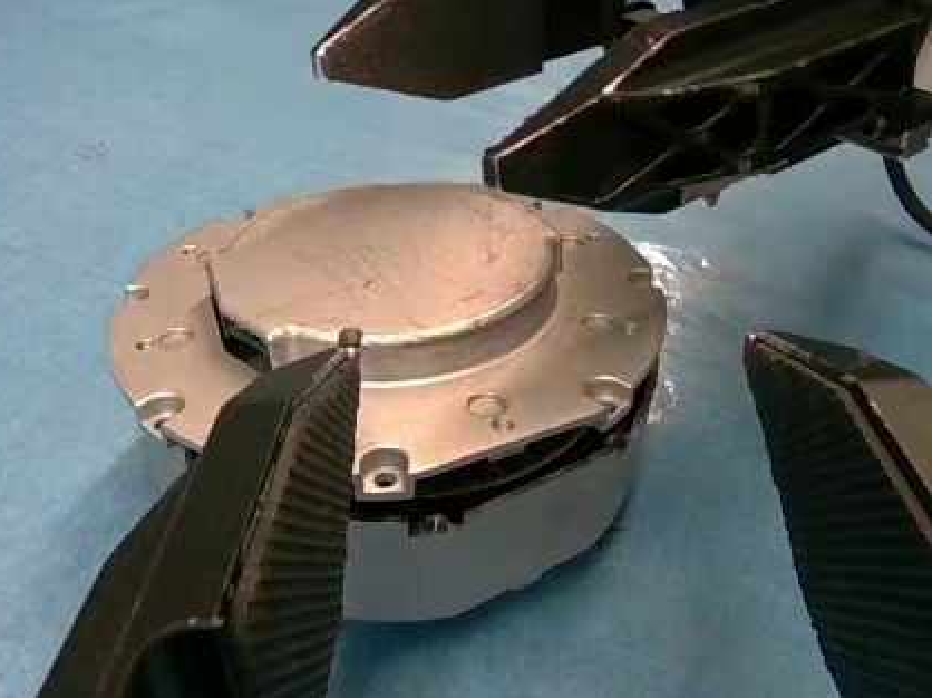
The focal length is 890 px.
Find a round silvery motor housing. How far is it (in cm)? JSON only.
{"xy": [507, 313], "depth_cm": 13.4}
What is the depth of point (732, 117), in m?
0.130
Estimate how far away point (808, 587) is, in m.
0.095
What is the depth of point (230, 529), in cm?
6.9
